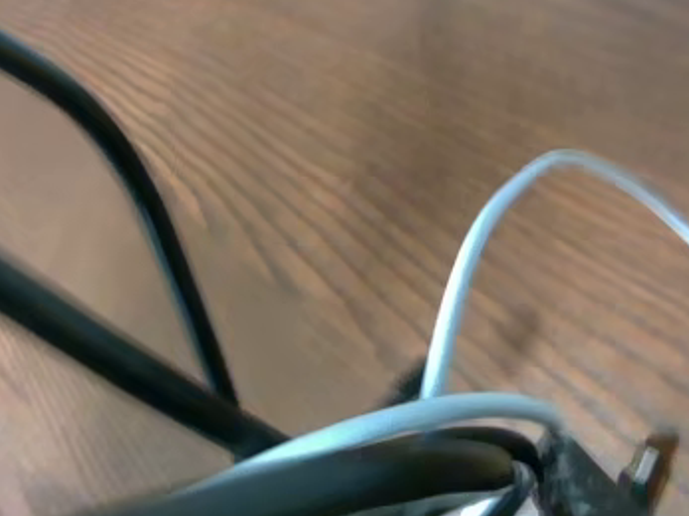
foreground pick, the surface at (x=495, y=149) vs the surface at (x=54, y=278): The surface at (x=495, y=149)
the surface at (x=354, y=306) vs the surface at (x=584, y=141) farther: The surface at (x=354, y=306)
real distance the surface at (x=54, y=278) to the surface at (x=495, y=149): 36.8 centimeters
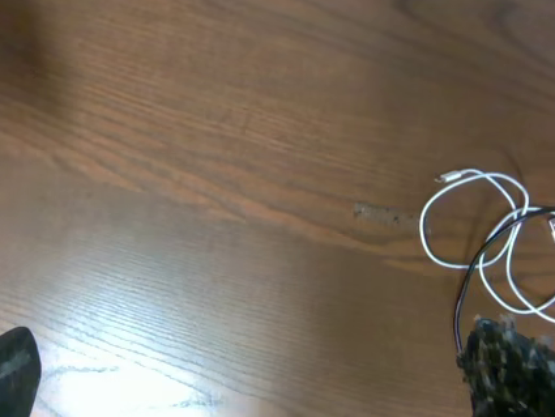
real distance the surface at (x=388, y=52) to the surface at (x=69, y=128): 33.0 centimeters
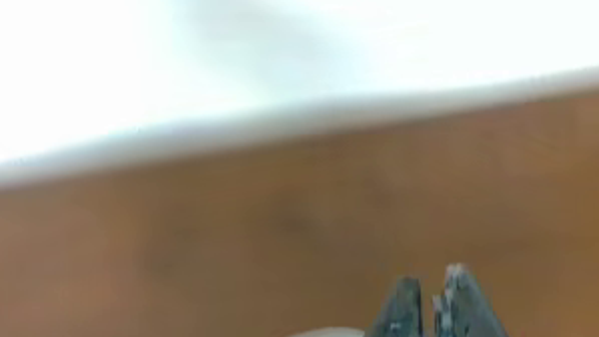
real distance the surface at (x=251, y=259) to the surface at (x=317, y=1): 19.6 centimeters
